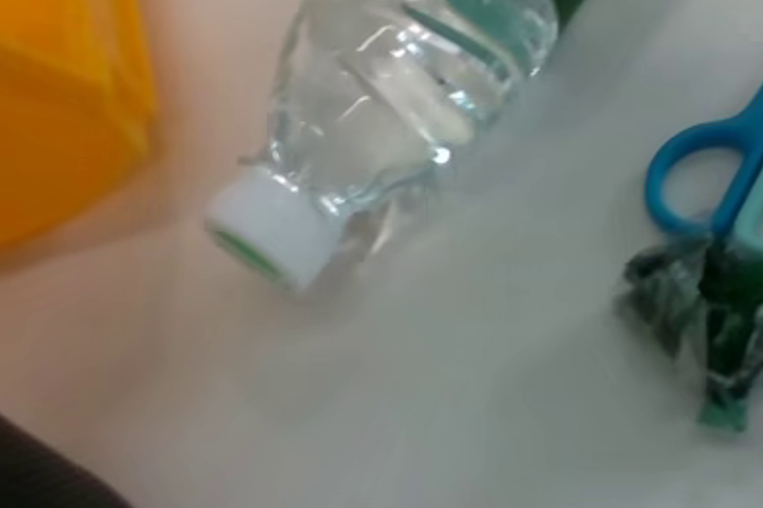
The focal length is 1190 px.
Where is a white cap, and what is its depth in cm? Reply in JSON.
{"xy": [265, 220], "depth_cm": 28.2}
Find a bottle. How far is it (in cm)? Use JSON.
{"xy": [440, 4], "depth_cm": 28.9}
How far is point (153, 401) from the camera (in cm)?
32.0
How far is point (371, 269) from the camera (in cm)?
32.2
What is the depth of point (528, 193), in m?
0.320
